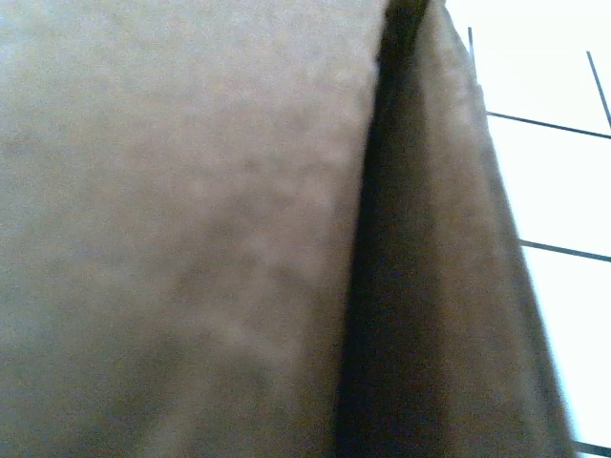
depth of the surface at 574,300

0.199 m

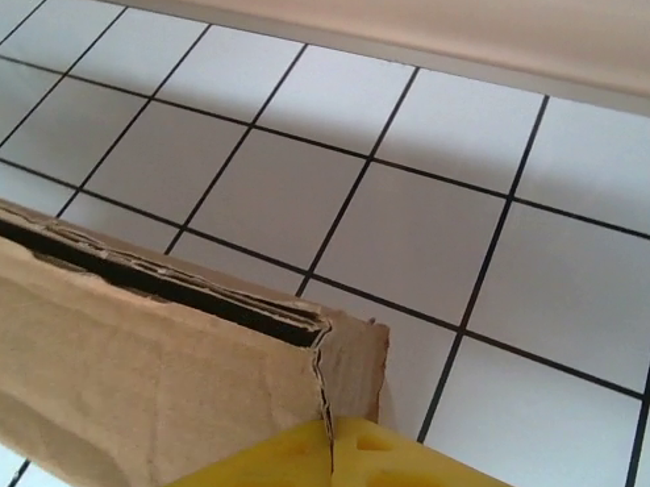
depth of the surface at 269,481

0.069 m

